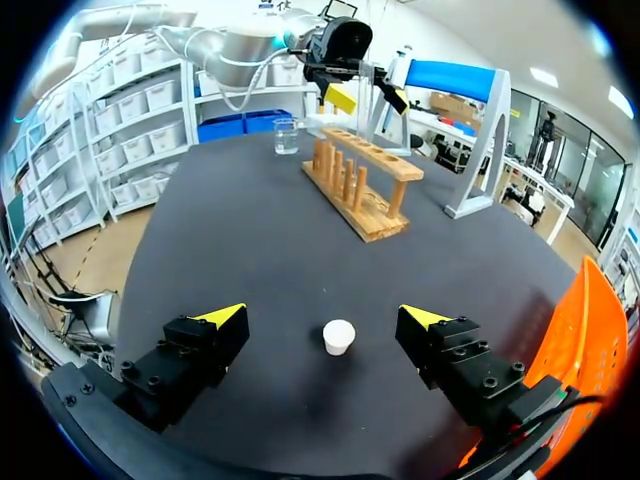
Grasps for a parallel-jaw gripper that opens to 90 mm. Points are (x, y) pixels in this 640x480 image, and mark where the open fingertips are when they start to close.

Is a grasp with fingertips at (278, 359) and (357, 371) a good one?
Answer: No

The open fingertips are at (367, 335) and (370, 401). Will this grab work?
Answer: No

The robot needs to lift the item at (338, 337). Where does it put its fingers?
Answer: [[308, 336], [364, 348]]

